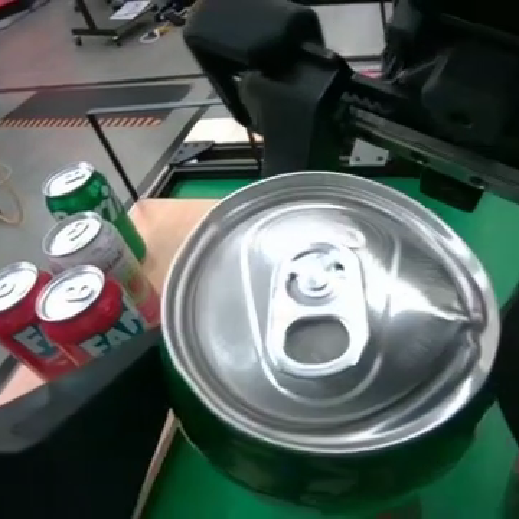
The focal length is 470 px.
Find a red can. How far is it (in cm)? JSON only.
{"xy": [6, 293], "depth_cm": 36.7}
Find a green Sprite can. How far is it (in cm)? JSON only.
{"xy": [77, 188], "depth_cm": 45.7}
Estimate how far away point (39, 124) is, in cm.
308.9
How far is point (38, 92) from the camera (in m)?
3.462
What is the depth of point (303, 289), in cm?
9.4
